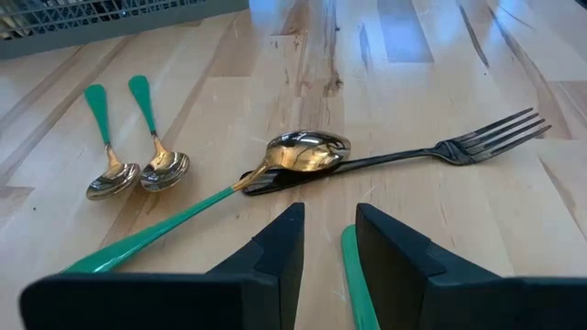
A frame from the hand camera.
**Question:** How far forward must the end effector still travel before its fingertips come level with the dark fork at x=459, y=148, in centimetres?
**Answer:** About 10.4 centimetres.

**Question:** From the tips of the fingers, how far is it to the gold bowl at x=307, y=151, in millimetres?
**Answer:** About 93 millimetres.

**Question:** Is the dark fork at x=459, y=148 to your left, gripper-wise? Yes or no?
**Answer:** No.

